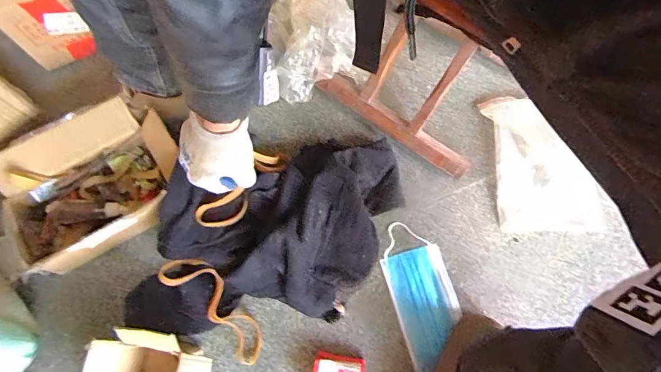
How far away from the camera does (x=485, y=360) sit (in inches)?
17.90

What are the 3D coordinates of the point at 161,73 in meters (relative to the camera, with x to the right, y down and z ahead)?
(-0.233, -0.155, 0.570)

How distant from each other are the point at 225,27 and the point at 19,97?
0.449m

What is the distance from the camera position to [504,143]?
657mm

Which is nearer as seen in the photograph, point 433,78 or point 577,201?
point 577,201

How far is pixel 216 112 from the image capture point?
0.423m

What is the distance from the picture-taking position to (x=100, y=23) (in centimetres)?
49.9

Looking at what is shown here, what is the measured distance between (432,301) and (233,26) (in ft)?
1.498

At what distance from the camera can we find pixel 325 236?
0.565 meters

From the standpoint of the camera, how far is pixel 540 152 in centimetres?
66.4

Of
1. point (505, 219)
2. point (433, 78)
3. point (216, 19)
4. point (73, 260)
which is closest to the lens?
point (216, 19)

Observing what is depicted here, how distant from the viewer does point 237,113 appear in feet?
1.420

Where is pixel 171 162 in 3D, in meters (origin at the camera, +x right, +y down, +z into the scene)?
(-0.231, -0.033, 0.599)

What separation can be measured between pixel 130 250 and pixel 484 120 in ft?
1.979

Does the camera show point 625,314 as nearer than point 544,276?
Yes

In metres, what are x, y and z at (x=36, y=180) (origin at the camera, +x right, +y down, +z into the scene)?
(-0.421, -0.007, 0.591)

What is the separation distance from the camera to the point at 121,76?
582mm

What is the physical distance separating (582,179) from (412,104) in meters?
0.296

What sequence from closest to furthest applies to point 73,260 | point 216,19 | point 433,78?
point 216,19 < point 73,260 < point 433,78

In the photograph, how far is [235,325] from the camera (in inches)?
23.27

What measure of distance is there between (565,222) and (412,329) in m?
0.292

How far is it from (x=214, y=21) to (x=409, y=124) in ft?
1.256

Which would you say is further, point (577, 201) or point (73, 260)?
point (577, 201)
